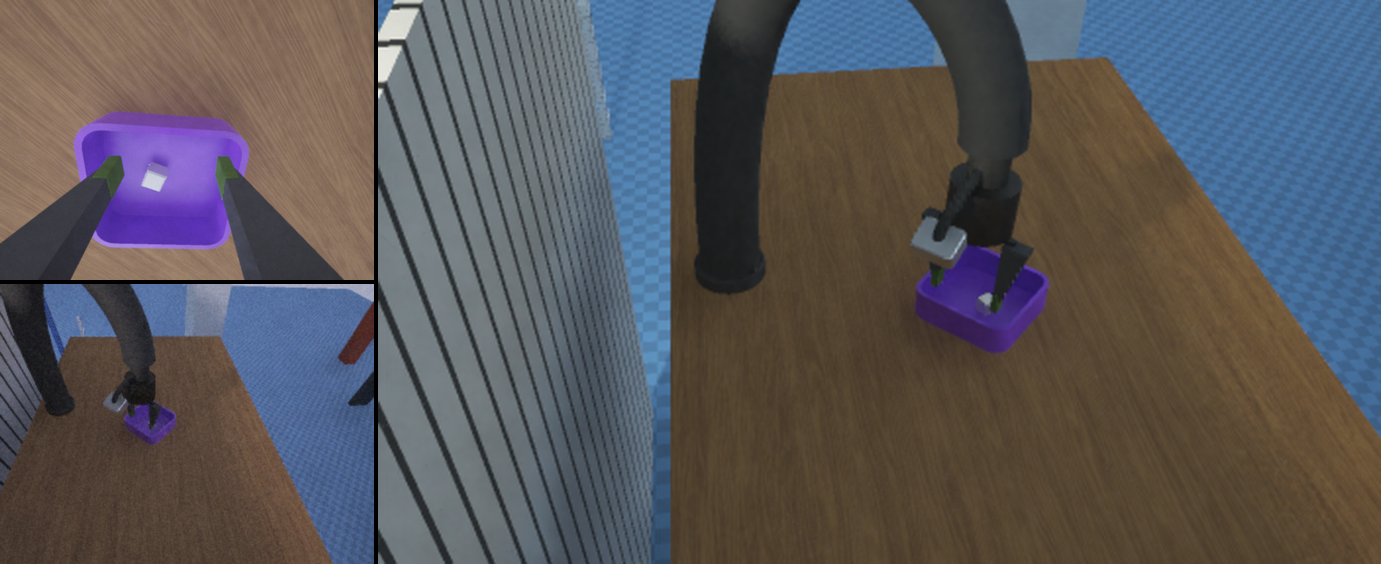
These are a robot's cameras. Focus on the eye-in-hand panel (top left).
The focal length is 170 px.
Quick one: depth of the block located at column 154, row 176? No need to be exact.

152 mm

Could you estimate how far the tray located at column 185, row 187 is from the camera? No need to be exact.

180 mm

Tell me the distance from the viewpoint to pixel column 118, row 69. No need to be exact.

137 mm

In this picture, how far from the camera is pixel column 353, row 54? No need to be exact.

140 mm

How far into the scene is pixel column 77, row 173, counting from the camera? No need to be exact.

173 mm

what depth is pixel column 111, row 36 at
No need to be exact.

128 mm

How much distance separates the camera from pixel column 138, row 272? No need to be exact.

237 mm

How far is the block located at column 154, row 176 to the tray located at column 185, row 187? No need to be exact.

43 mm

